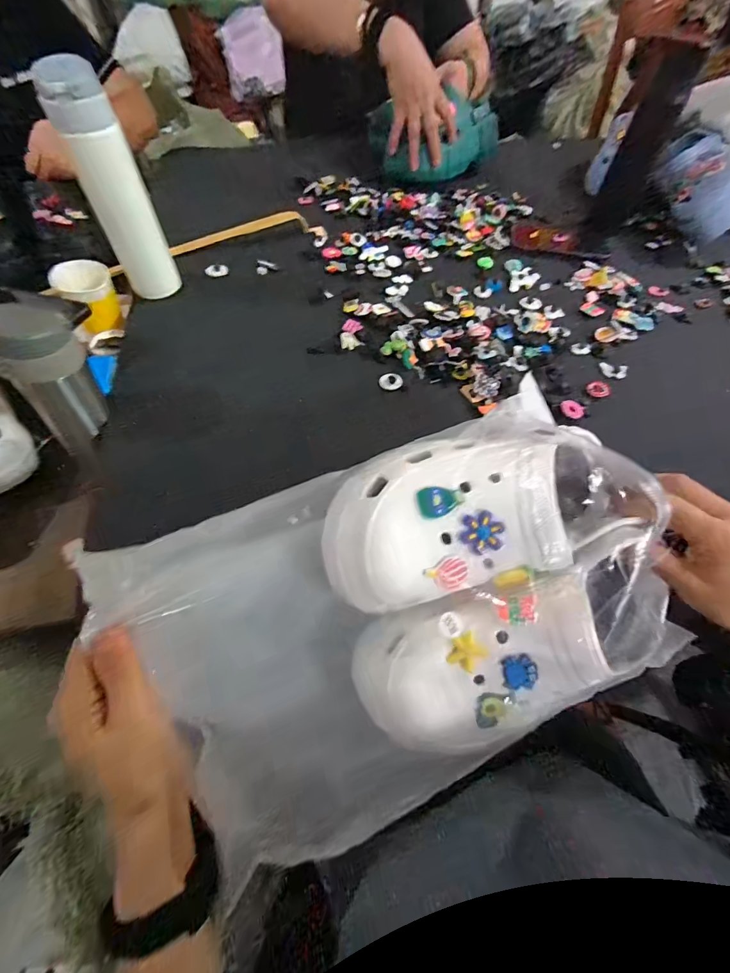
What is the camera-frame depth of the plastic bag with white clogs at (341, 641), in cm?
28.0
